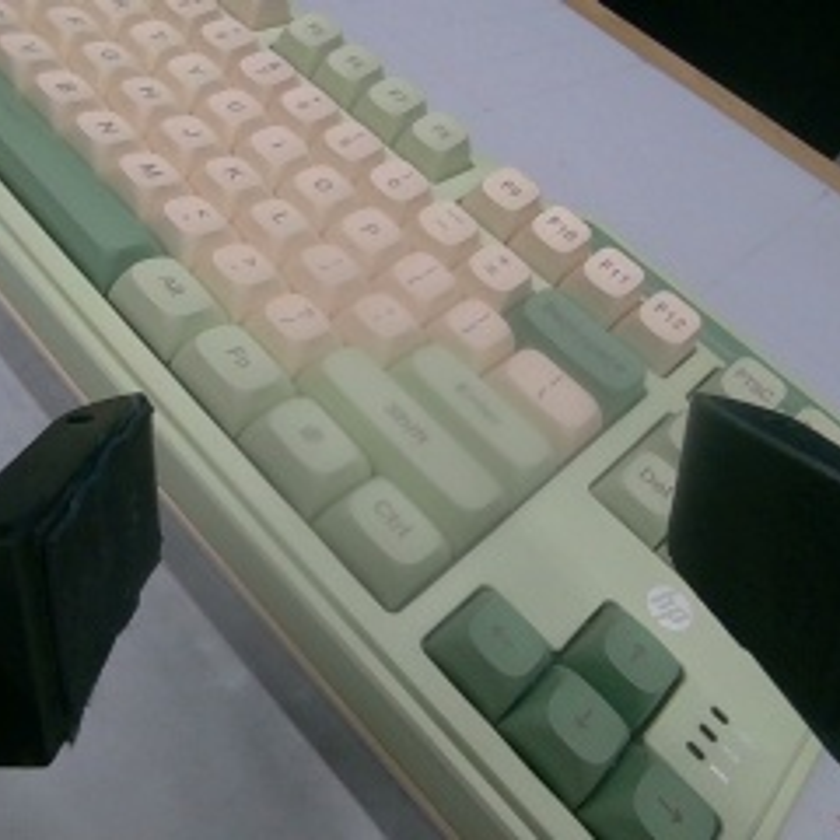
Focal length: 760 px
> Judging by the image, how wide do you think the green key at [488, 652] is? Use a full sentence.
From the image, the width of the green key at [488, 652] is estimated at 0.018m.
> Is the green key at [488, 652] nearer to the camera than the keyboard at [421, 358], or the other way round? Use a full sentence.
In the depth comparison of the keyboard at [421, 358] and the green key at [488, 652], the closer one is the green key.
